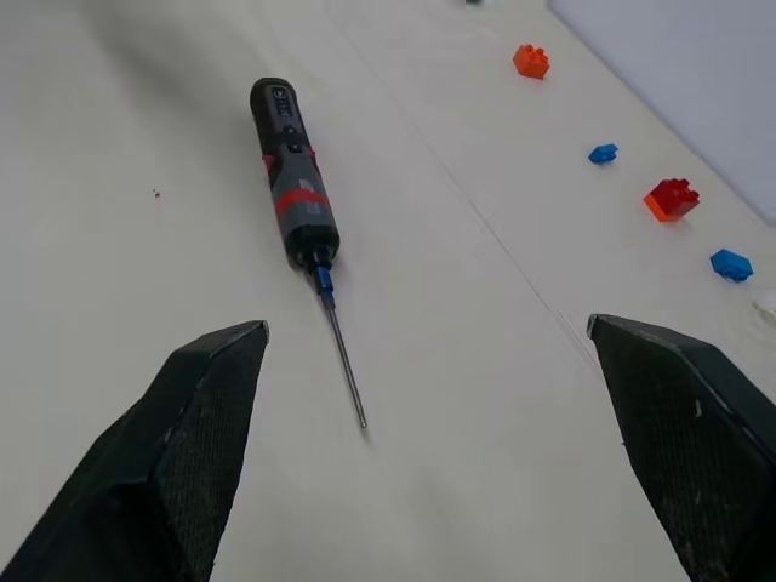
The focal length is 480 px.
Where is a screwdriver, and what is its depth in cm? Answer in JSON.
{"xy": [292, 169], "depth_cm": 29.2}
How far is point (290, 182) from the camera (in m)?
0.287
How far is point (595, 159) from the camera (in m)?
0.500
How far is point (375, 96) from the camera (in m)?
0.429
